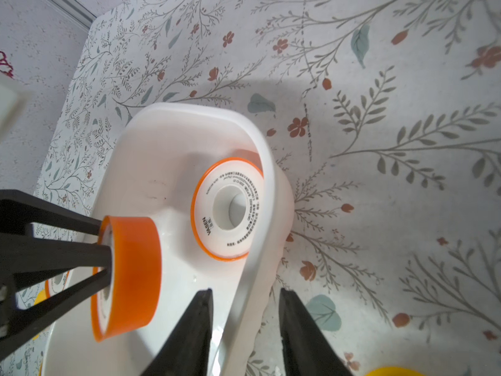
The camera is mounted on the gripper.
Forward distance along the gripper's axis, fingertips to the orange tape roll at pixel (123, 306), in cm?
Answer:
1.8 centimetres
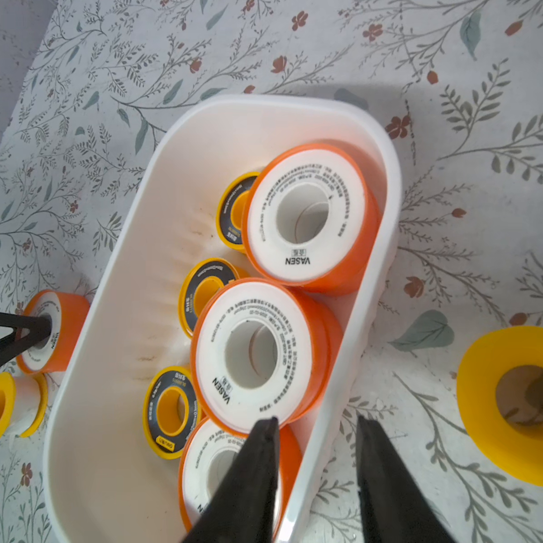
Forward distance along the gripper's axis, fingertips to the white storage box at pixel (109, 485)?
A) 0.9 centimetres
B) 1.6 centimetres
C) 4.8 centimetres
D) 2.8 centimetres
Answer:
C
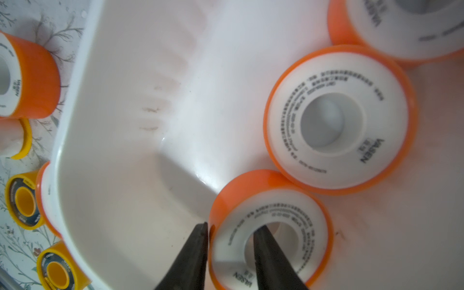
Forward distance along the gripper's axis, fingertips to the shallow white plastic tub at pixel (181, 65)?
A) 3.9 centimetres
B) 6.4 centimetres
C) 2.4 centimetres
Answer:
B
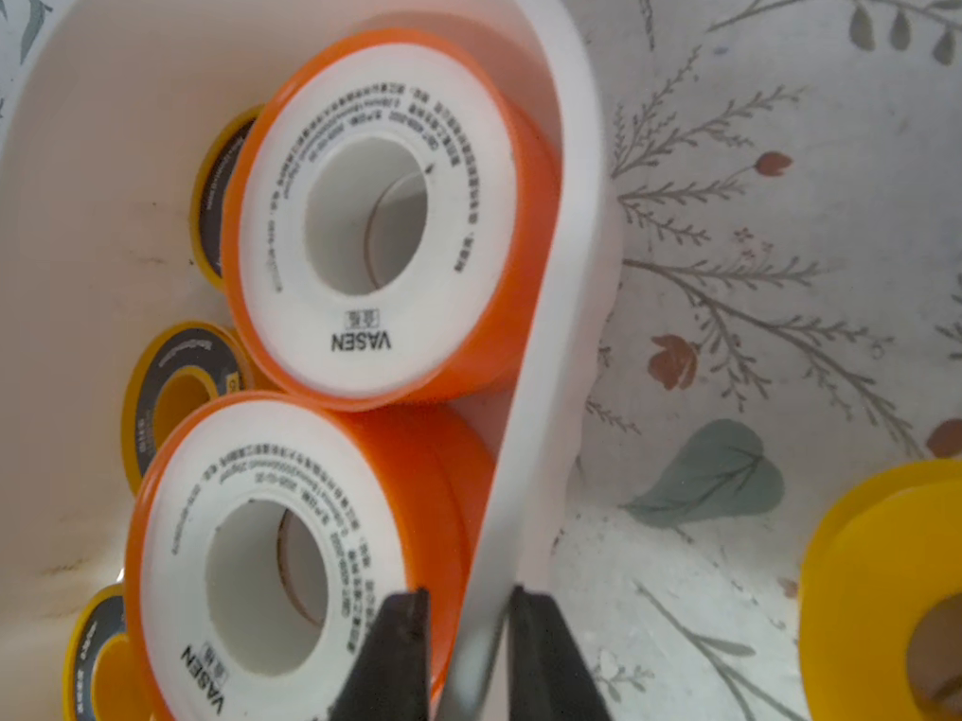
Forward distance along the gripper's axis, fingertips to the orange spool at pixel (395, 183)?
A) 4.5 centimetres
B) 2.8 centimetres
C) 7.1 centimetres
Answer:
C
